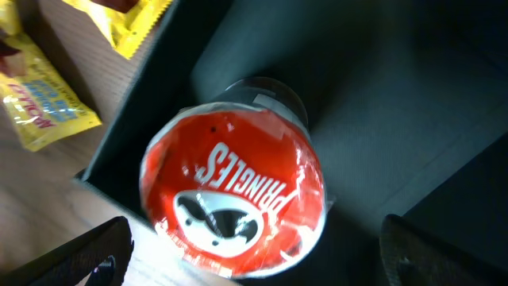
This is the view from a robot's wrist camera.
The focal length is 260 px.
The yellow packet seen at (x=124, y=18) — how much sideways and how much up or down to line up, in metres? Format: JSON Positive means right and down.
Answer:
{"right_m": -0.076, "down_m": -0.075}
For the fingertips to meet the Apollo packet seen at (x=50, y=115), what sideways, vertical and forward/back shift is required, in metres? Format: JSON Count right and down and forward as positive.
Answer:
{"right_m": -0.141, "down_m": -0.014, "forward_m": 0.097}
If the end effector travels 0.05 m straight along where it's pointed, does it stop short of the yellow packet seen at (x=124, y=18)? Format: JSON
Answer:
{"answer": true}
